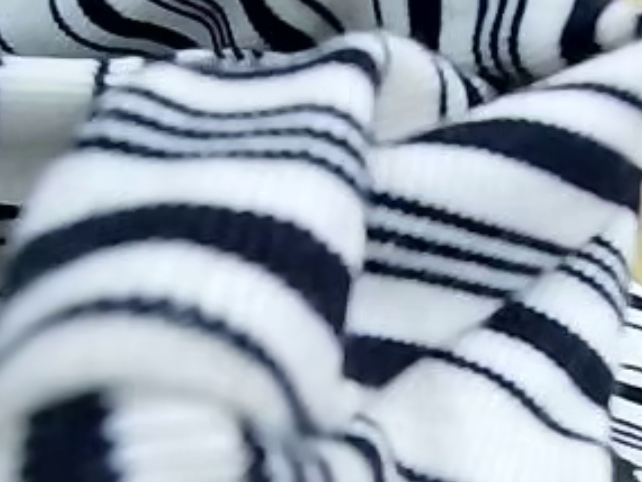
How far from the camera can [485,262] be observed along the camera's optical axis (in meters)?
0.068

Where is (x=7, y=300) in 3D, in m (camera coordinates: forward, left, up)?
(0.068, 0.029, -0.006)

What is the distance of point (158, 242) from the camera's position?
6.3cm

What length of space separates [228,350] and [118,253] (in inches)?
0.52

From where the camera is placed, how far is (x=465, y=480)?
0.062m

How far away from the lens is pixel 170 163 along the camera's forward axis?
70mm

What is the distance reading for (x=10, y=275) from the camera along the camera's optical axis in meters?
0.070

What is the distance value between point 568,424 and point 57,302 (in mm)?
48

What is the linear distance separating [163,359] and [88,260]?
1.3cm

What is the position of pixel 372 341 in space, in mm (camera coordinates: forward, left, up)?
(69, -5, -10)

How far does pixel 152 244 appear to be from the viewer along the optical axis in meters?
0.063

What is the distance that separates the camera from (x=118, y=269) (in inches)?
2.42

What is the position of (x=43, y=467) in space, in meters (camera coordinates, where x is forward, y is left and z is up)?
(0.053, 0.020, -0.017)

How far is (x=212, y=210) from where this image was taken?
0.213 ft

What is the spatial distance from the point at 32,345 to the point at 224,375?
16mm

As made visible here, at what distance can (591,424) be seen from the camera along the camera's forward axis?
2.49 inches

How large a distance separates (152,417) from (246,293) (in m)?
0.013
